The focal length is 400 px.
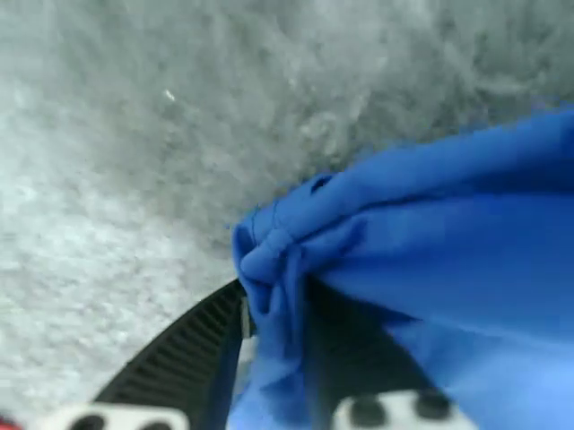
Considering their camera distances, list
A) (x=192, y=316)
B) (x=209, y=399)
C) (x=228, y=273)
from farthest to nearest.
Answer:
1. (x=228, y=273)
2. (x=192, y=316)
3. (x=209, y=399)

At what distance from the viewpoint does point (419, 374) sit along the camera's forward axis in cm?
8.8

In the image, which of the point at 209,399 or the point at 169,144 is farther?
the point at 169,144

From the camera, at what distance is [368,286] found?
11.7 centimetres

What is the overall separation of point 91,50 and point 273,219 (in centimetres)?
6.3

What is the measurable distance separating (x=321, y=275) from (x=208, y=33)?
0.237 ft

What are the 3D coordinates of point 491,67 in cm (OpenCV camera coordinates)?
(5.4, -3.9, 10.7)

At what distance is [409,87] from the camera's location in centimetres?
10.9

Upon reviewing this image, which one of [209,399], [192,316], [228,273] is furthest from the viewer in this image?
[228,273]

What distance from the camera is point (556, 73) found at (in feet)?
0.36

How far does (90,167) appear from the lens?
0.12 meters

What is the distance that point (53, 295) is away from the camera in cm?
13.6

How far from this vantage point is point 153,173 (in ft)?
0.38

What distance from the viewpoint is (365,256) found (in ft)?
0.38

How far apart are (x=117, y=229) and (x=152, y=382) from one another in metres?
0.06

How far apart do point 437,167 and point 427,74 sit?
25 mm

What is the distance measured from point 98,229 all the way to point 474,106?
0.12m

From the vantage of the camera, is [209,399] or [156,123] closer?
[209,399]

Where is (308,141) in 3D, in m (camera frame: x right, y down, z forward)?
(0.007, -0.021, 0.114)

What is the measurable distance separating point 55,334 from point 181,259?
5.7cm

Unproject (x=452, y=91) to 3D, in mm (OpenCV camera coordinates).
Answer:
(45, -34, 110)

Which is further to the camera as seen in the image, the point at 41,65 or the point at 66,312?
the point at 66,312

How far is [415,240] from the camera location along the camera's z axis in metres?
0.11
